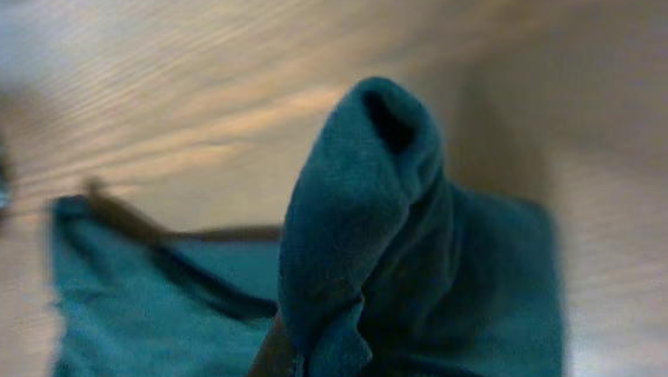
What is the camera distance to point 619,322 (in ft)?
0.631

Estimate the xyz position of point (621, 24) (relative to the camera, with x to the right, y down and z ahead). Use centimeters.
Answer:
(14.5, -8.3, 19.7)

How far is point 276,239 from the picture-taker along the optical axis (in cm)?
25.9

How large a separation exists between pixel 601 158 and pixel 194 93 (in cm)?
26.5

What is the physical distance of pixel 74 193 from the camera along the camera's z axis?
13.00 inches

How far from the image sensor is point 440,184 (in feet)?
0.689

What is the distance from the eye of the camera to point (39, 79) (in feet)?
1.161

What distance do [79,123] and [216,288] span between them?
0.668 feet

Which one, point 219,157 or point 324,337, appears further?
point 219,157

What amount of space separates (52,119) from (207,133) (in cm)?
18.2

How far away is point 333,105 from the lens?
249 mm

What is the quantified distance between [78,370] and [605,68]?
43.1 cm

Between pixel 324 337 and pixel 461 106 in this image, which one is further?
pixel 461 106

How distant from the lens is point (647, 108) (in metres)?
0.192

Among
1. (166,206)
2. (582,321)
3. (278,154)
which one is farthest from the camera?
(166,206)

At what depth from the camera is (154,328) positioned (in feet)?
0.936

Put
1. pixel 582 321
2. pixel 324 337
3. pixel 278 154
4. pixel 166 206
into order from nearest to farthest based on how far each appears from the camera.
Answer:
pixel 324 337 < pixel 582 321 < pixel 278 154 < pixel 166 206

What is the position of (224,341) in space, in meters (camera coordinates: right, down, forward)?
(-0.077, 0.107, 0.264)

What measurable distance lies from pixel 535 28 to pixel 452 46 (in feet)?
0.143

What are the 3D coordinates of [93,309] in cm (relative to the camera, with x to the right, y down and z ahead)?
(-19.9, 10.0, 30.7)

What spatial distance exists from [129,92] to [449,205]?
0.270 metres

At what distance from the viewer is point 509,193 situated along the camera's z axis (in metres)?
0.212

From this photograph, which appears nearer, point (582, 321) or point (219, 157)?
point (582, 321)
